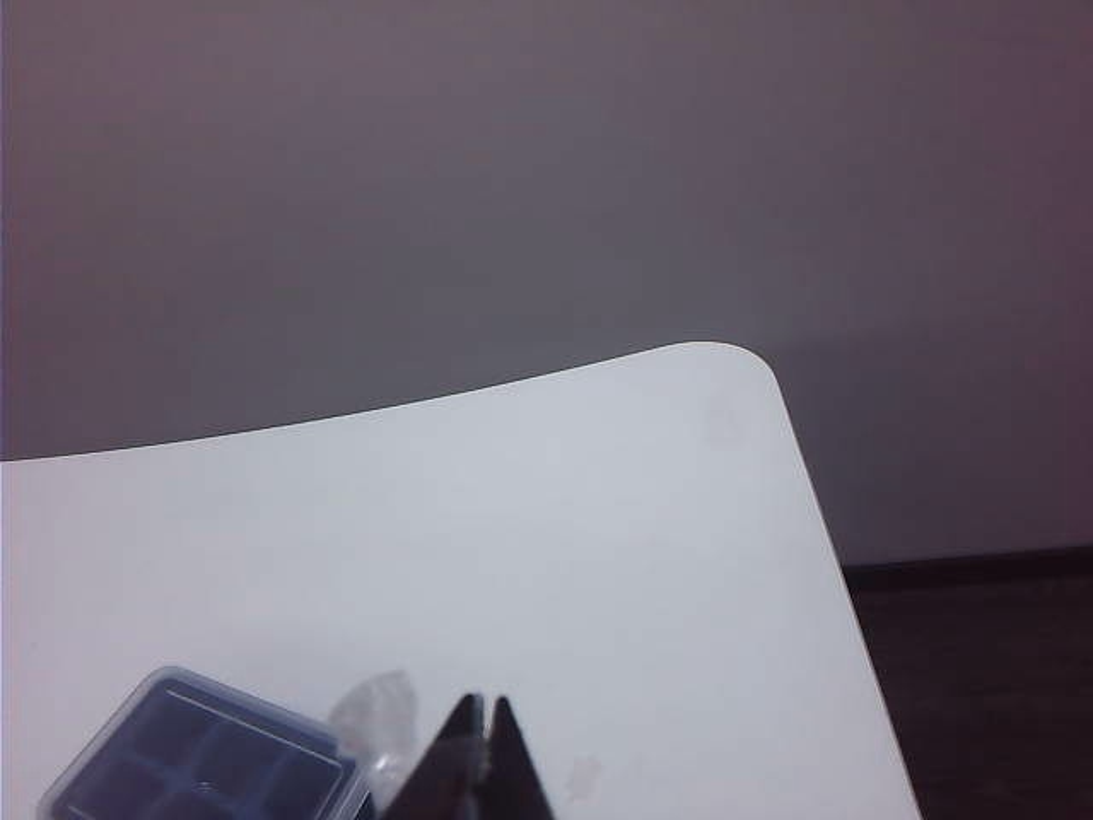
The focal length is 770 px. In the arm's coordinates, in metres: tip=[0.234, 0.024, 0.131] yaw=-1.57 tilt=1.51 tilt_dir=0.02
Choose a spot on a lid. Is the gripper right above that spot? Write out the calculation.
Lid: at (350, 791)
Spot straight below the gripper: below the picture
Gap right in the picture ≈ -0.097 m
Gap up in the picture ≈ 0.082 m
Picture right, in the arm's axes = (cos(yaw), sin(yaw)) = (cos(-1.57), sin(-1.57)) = (0.001, -1.000)
Picture up, in the arm's axes = (-sin(yaw), cos(yaw)) = (1.000, 0.001)
Move = gap right × picture right + gap up × picture up = -0.097 × (0.001, -1.000) + 0.082 × (1.000, 0.001) = (0.082, 0.097) m
Target = tip + move = (0.234, 0.024) + (0.082, 0.097) = (0.316, 0.121) m
Length of the move = √(0.082² + 0.097²) = 0.127 m
Lined up (within 0.02 m)? 0.127 ≥ 0.02, so no
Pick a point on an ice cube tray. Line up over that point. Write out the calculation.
Ice cube tray: at (207, 771)
Spot straight below the gripper: below the picture
Gap right in the picture ≈ -0.154 m
Gap up in the picture ≈ 0.094 m
Picture right, in the arm's axes = (cos(yaw), sin(yaw)) = (cos(-1.57), sin(-1.57)) = (0.001, -1.000)
Picture up, in the arm's axes = (-sin(yaw), cos(yaw)) = (1.000, 0.001)
Move = gap right × picture right + gap up × picture up = -0.154 × (0.001, -1.000) + 0.094 × (1.000, 0.001) = (0.094, 0.154) m
Target = tip + move = (0.234, 0.024) + (0.094, 0.154) = (0.328, 0.178) m
Length of the move = √(0.094² + 0.154²) = 0.180 m
Already lined up (within 0.02 m)? 0.180 ≥ 0.02, so no
